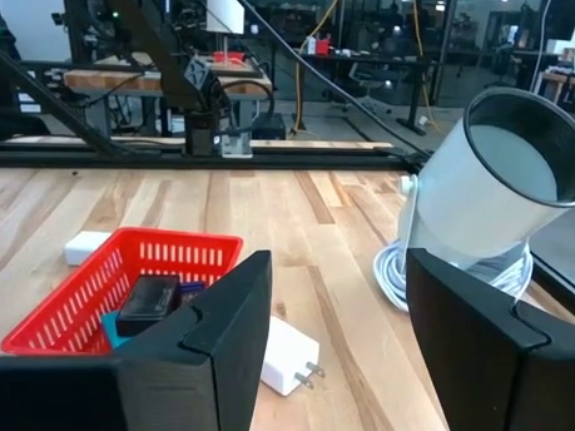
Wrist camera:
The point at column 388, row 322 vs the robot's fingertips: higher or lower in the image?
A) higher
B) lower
B)
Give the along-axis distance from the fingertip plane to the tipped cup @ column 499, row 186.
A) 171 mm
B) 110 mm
A)
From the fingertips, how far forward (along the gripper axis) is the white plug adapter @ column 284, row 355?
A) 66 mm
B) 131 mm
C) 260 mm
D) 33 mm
B)
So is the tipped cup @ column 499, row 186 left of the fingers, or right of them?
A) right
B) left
A)
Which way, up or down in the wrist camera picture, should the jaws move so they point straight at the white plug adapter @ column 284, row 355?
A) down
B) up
A)
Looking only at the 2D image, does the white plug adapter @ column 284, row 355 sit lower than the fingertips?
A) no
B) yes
B)
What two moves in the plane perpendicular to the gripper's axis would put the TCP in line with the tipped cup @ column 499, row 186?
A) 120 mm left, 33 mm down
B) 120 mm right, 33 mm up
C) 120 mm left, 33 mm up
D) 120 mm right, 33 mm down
D)
